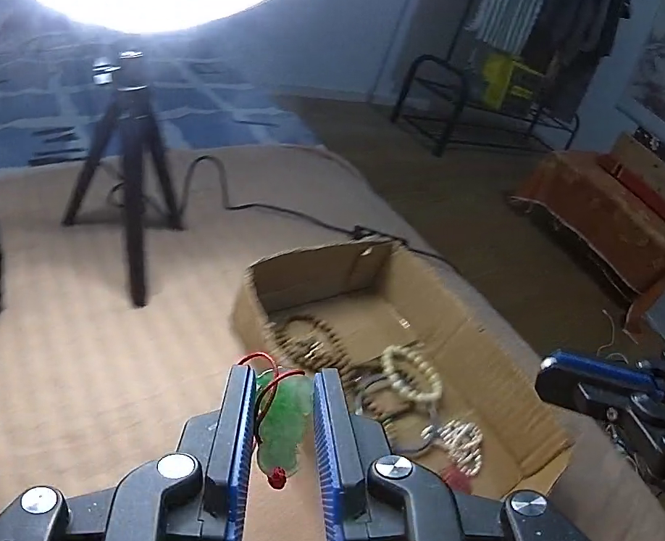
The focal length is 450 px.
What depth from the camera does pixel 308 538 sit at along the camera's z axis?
0.250 metres

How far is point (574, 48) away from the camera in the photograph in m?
1.820

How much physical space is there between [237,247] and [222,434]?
0.376 metres

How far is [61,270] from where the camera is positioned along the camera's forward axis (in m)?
0.345

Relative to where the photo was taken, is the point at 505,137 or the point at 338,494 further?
the point at 505,137

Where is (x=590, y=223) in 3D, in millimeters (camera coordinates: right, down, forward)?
(975, -170, 1470)

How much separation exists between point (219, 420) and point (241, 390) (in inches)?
0.50

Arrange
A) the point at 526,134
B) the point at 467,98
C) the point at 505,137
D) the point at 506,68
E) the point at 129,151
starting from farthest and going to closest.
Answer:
the point at 526,134, the point at 505,137, the point at 506,68, the point at 467,98, the point at 129,151

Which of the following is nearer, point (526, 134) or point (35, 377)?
point (35, 377)

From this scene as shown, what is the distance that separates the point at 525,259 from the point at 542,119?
1766mm

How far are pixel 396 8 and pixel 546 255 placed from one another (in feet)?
4.366

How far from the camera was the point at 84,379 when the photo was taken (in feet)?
0.914

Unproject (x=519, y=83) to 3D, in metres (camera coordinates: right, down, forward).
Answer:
(0.983, -0.945, 2.010)

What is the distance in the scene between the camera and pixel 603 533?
313 mm

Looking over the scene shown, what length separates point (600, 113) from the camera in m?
2.757

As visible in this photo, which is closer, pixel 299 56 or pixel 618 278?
pixel 618 278

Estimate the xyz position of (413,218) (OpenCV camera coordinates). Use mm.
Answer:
(252, -158, 1356)

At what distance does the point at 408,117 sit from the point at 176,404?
2.007 meters

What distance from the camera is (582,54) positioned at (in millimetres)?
1949

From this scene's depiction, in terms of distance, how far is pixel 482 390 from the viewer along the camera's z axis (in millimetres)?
369

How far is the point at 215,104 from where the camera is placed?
762 mm

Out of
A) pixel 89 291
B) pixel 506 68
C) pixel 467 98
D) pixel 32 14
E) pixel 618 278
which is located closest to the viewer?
pixel 89 291

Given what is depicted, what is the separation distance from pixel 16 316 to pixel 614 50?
367.0cm
